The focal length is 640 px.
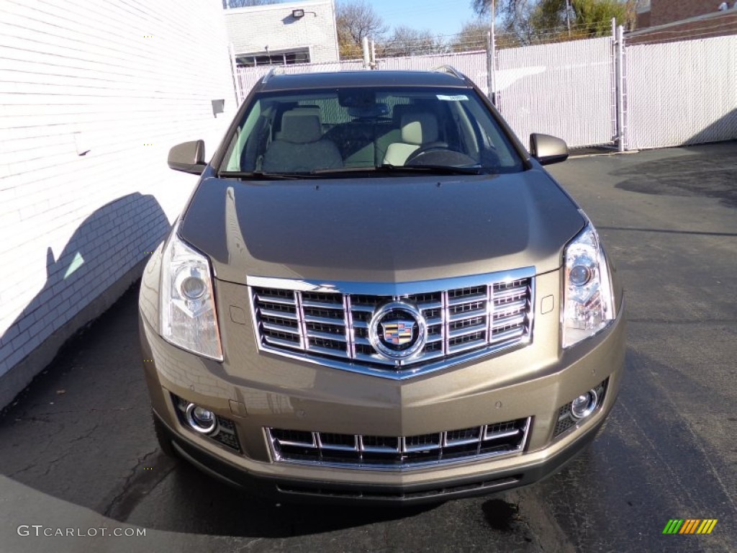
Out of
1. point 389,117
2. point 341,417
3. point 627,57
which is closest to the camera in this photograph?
point 341,417

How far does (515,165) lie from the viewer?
3436 mm

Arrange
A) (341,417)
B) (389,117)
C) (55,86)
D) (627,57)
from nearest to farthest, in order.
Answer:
(341,417) < (389,117) < (55,86) < (627,57)

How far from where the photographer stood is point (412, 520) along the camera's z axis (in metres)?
2.72

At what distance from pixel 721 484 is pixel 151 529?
2493mm

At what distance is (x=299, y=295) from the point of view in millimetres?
2262

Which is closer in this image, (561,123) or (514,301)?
(514,301)

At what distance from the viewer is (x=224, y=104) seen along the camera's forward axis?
13805mm

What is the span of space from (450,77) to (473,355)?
266cm

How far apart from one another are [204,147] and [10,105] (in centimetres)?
133

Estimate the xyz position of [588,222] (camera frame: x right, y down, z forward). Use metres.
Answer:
(0.94, -0.23, 2.73)

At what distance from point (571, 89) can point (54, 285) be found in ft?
43.4

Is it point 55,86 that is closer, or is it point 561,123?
point 55,86

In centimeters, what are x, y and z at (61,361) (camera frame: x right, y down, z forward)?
(-217, 60, 451)

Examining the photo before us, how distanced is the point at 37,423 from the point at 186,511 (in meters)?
1.42

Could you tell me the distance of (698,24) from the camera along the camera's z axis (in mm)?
25250

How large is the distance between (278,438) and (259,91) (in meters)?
2.53

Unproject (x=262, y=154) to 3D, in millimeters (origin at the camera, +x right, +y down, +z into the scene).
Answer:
(-605, -696, 3639)

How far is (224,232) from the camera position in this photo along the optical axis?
101 inches

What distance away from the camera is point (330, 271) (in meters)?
2.26

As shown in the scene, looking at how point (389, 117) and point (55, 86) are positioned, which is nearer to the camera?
point (389, 117)

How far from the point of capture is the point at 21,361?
4082 mm

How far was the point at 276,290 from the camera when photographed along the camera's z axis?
2.28 m
